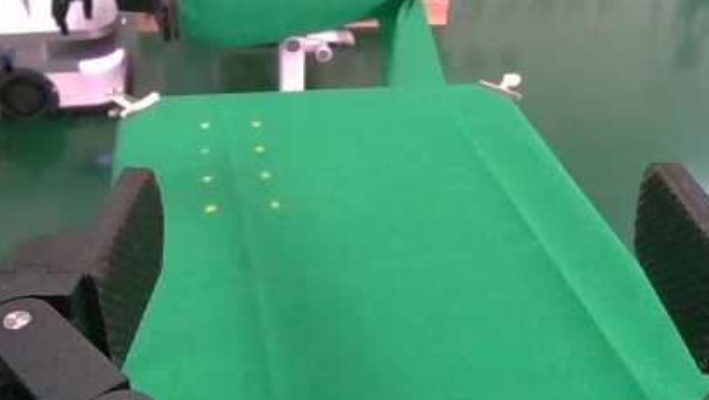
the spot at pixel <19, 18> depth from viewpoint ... 179 cm
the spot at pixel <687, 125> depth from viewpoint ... 223 cm
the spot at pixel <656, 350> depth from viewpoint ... 71 cm
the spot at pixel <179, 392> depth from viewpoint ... 66 cm
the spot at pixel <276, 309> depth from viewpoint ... 74 cm
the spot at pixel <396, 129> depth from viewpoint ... 101 cm
